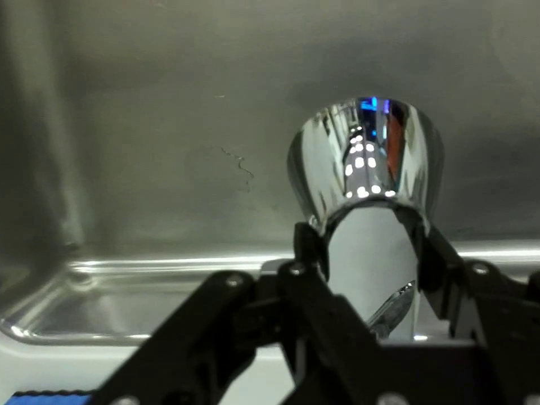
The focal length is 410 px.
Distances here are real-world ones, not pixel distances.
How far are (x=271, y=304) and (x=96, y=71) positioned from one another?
42.2cm

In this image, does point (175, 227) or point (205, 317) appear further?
point (175, 227)

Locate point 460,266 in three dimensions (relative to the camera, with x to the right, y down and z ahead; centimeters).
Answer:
(6.0, 2.0, 12.7)

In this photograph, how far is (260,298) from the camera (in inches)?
4.70

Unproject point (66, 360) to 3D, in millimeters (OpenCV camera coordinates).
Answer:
(-191, 149, 396)

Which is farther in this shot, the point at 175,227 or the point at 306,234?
the point at 175,227

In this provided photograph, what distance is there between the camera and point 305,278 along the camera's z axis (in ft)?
0.394

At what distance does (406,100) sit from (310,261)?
34.0cm

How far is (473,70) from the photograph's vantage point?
403 mm

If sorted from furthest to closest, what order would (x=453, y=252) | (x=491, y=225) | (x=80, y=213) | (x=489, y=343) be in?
(x=80, y=213)
(x=491, y=225)
(x=453, y=252)
(x=489, y=343)

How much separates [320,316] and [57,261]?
0.472 meters

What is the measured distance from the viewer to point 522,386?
7.1cm

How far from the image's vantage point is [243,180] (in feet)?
1.550

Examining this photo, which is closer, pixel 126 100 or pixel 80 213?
pixel 126 100

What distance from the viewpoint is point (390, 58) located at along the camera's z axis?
41.2cm

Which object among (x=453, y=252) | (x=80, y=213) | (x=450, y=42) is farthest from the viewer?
(x=80, y=213)

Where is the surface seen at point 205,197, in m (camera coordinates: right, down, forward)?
(-0.075, -0.006, 0.483)

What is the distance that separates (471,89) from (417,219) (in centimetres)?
31.1

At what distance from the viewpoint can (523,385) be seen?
71mm

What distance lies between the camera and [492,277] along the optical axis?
119mm

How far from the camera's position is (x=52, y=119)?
47.0cm

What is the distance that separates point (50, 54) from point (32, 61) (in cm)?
2.0

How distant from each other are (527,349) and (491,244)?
402mm
